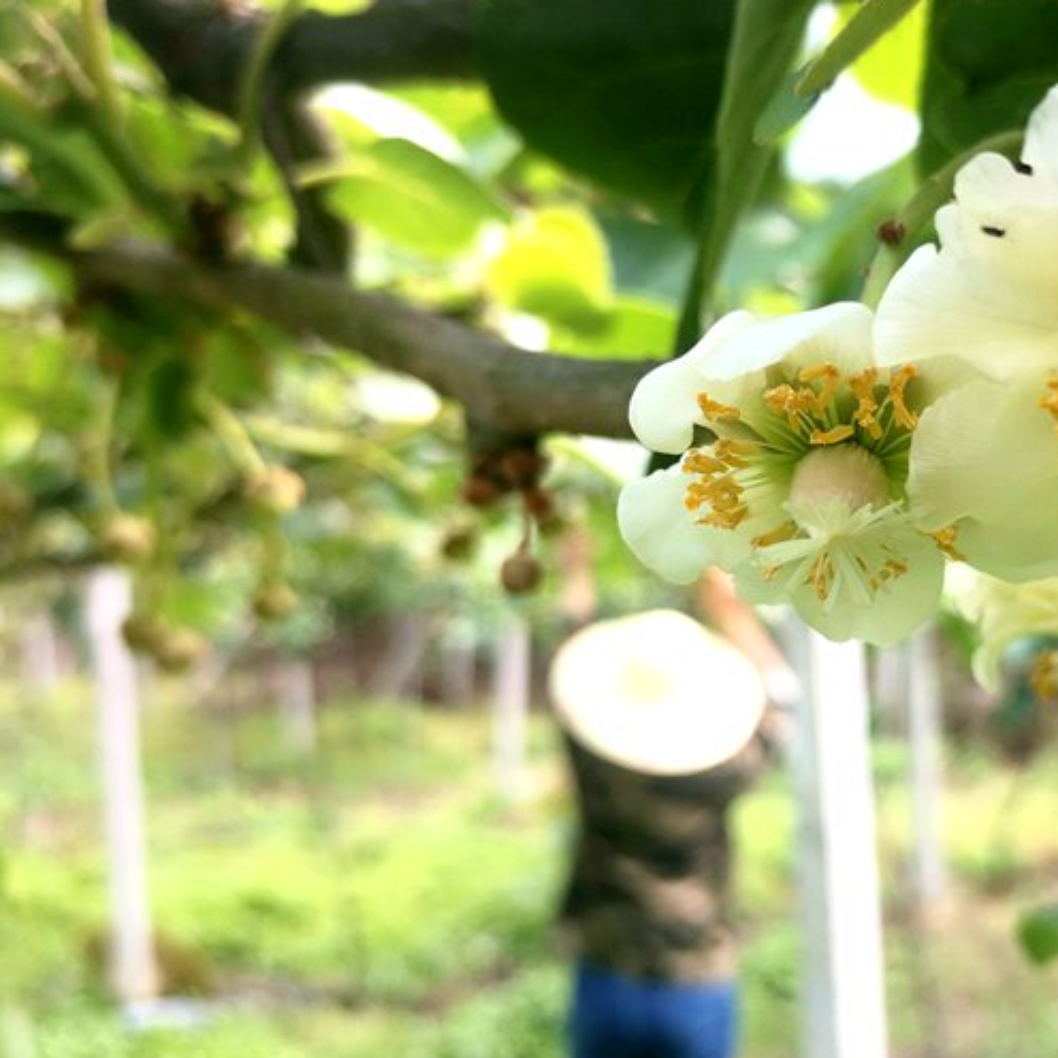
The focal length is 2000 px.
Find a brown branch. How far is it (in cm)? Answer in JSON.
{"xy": [391, 340], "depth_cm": 100.9}
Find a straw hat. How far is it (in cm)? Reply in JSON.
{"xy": [655, 694], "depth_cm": 312.7}
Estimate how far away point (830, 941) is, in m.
1.601
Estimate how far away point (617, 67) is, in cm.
101.2
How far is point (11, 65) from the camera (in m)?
1.103
